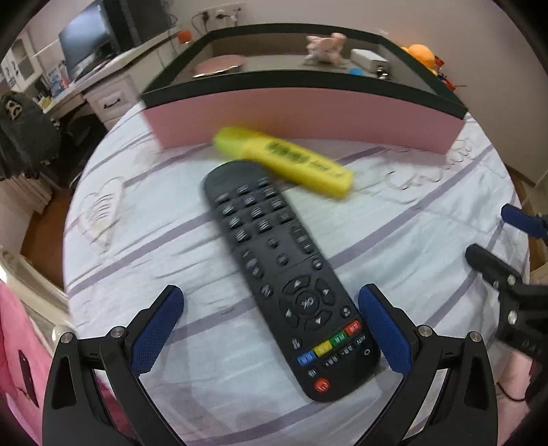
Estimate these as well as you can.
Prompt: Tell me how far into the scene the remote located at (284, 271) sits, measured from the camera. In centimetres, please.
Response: It's roughly 10.2 centimetres from the lens.

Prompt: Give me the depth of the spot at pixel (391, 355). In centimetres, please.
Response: Maybe 6.4 centimetres.

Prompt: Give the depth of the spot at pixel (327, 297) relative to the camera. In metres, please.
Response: 0.096 metres.

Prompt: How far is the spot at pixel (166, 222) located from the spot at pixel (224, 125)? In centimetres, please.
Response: Straight line: 8.5 centimetres.

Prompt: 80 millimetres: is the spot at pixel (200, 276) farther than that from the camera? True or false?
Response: True

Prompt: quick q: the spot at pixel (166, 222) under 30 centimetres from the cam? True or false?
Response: True

